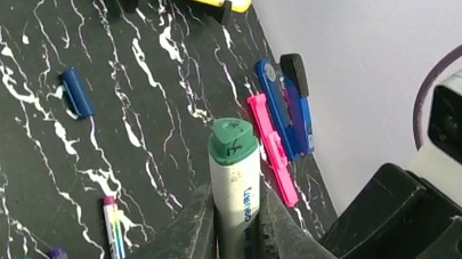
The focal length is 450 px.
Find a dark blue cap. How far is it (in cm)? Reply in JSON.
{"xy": [82, 106], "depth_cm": 36.5}
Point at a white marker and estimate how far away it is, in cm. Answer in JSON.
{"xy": [234, 153], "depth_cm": 11.3}
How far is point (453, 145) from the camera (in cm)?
21.1
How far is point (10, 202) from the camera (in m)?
0.306
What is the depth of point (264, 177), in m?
0.570
